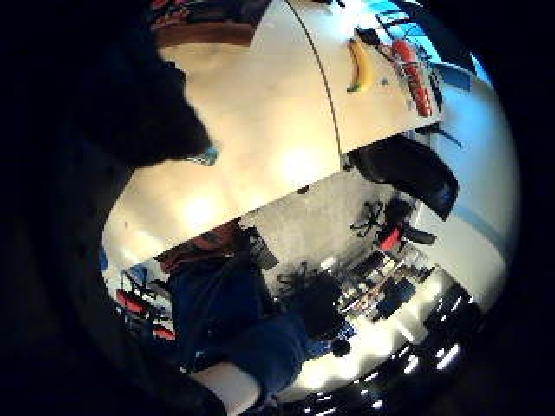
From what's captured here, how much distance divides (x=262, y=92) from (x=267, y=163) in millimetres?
124

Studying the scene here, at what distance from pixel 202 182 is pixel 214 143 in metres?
0.073

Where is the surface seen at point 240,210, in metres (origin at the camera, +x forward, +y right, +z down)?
(0.264, -0.081, 0.043)

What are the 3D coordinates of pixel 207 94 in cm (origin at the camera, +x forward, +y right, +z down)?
(16.3, -11.3, -14.8)

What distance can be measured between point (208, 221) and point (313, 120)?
11.16 inches

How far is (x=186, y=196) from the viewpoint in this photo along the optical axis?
216mm

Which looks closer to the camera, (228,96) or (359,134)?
(228,96)

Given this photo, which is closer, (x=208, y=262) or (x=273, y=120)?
(x=273, y=120)

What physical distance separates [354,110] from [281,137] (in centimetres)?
18.6

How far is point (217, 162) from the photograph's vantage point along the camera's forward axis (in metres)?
0.214

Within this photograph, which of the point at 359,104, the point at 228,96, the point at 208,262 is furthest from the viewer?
the point at 208,262

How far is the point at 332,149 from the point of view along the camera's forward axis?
267mm

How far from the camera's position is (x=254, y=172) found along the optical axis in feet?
0.793

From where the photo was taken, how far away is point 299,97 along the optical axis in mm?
205

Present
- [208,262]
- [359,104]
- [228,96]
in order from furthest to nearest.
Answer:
1. [208,262]
2. [359,104]
3. [228,96]

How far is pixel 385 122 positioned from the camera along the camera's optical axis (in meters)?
0.281

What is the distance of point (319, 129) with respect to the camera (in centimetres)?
24.0

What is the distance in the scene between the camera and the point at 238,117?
0.192m

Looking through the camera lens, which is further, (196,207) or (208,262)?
(208,262)

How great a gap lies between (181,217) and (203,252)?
0.259m

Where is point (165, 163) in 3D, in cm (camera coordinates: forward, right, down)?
(17.9, -19.2, -4.4)

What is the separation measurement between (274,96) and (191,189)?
217mm

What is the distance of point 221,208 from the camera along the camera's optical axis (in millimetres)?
249
